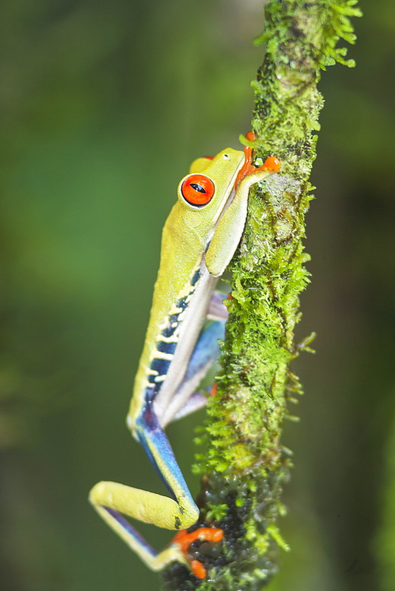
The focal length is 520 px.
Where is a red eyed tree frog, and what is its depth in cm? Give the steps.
Pixel: (181, 345)
Edge pixels: (142, 558), (224, 150)
Size in the image = √((224 - 142)² + (558 - 150)²) = 416 px
Actual size ≈ 7.7 cm
Distance = focal length × actual size / size in the image = 520 × 7.7 / 416 = 9.6 cm
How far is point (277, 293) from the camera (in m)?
0.078
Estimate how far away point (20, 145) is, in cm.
14.8
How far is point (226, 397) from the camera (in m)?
0.086
